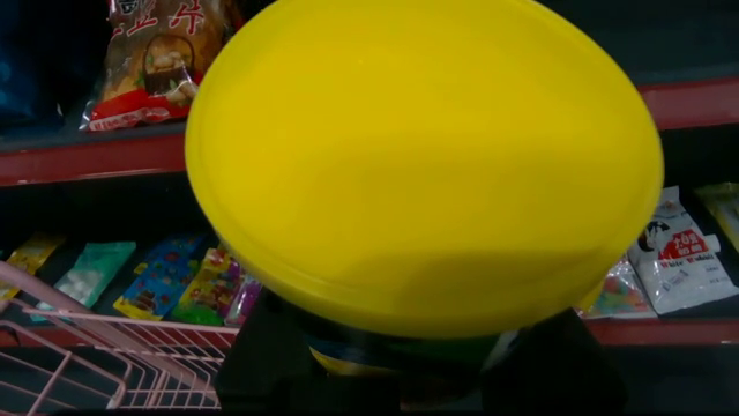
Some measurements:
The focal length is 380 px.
is the spot at pixel (633, 276) closer than 10 in to the camera
(A) No (B) Yes

(A)

Please determine how far apart the spot at pixel (180, 87) and the spot at pixel (146, 348) are.
(A) 15 in (B) 7 in (C) 4 in

(A)

Need the closer of the spot at pixel (82, 197) and the spot at pixel (192, 348) to the camera.
(A) the spot at pixel (82, 197) (B) the spot at pixel (192, 348)

(B)

The spot at pixel (146, 348) and the spot at pixel (180, 87): which is further from the camera?
(A) the spot at pixel (146, 348) (B) the spot at pixel (180, 87)

(A)

How distant is the spot at pixel (143, 350) from the spot at pixel (637, 298)?
(A) 31 in (B) 15 in

(A)

Measure how far the spot at pixel (192, 348) and the spot at pixel (633, 276) are from each other.
(A) 48 in (B) 28 in

(B)

